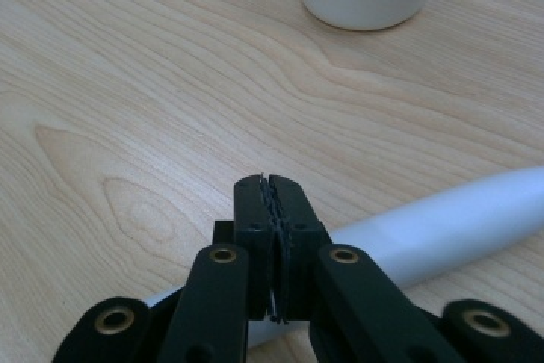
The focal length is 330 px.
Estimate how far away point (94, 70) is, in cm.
18.7
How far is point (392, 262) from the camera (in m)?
0.09
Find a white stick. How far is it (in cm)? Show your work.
Position in the image: (446, 223)
Endpoints: (441, 193), (466, 261)
Size in the image = sqrt((466 - 441)**2 + (261 - 193)**2) = 72 px
Real size ~ 2.5 cm
Distance from the camera = focal length * real size / size in the image = 330 * 2.5 / 72 = 11.5 cm
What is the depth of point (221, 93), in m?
0.17
